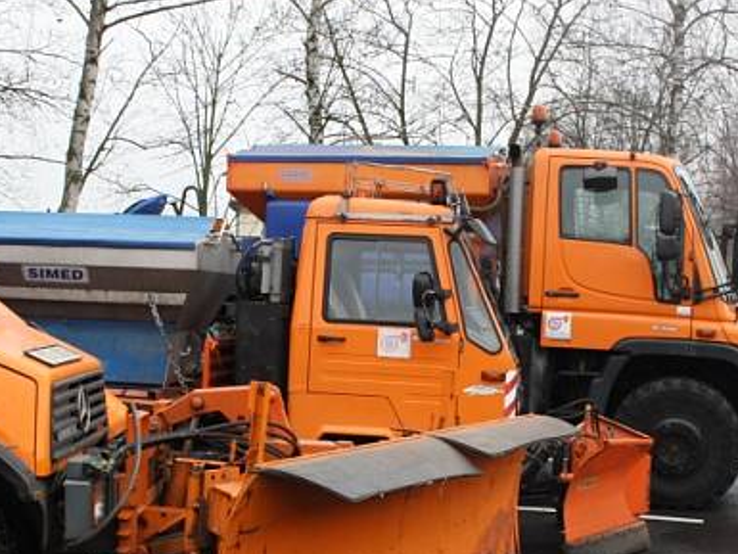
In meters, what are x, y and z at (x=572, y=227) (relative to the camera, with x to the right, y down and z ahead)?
(1.67, -0.40, 9.03)

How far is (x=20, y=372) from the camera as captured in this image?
4.40 metres

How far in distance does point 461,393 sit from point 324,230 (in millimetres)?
1411

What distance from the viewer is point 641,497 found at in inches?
302

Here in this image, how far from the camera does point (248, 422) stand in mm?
5247

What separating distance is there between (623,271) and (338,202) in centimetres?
286

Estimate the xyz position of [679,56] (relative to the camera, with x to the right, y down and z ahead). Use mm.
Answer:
(5706, -4035, 20373)

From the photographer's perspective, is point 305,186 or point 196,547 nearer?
point 196,547

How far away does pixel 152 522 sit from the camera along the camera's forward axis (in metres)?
4.65

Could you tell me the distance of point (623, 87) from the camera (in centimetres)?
2066

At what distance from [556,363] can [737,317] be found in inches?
59.6

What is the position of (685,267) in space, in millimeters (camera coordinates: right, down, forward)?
(2584, -72, 8952)

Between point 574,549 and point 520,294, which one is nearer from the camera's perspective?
point 574,549

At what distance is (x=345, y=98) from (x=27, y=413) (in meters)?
15.3

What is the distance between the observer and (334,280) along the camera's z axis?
23.7 ft

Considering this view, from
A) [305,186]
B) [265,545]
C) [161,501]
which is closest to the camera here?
[265,545]

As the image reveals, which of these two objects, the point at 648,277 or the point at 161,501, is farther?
the point at 648,277

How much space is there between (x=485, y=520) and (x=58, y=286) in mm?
3701

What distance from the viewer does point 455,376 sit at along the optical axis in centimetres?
707

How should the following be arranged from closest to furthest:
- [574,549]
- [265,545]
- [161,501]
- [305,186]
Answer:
[265,545] → [161,501] → [574,549] → [305,186]

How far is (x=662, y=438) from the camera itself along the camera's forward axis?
9.09 metres

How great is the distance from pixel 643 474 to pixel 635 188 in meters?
2.54

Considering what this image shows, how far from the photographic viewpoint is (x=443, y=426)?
7.08 meters
